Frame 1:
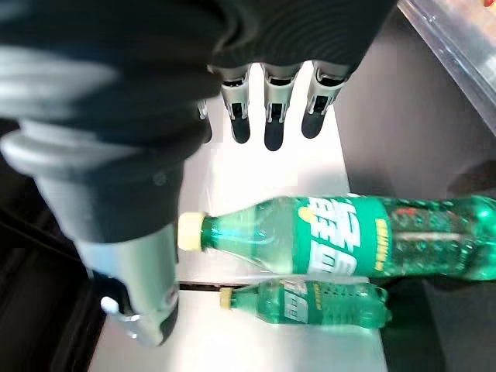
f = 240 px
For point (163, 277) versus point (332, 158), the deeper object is point (332, 158).
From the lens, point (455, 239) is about 16.5 cm away.
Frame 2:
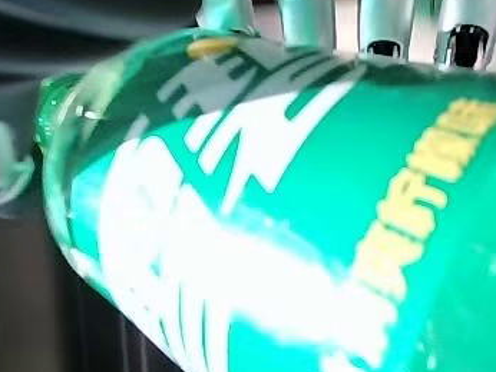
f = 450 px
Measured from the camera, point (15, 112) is 8.9 cm away.
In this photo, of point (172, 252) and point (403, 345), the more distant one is point (172, 252).
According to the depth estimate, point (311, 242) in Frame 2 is 6.3 cm from the camera.
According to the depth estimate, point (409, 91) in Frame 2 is 6.8 cm from the camera.
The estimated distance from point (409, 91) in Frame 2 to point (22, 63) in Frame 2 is 5.8 cm.
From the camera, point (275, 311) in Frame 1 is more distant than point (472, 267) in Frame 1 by 16.5 cm.
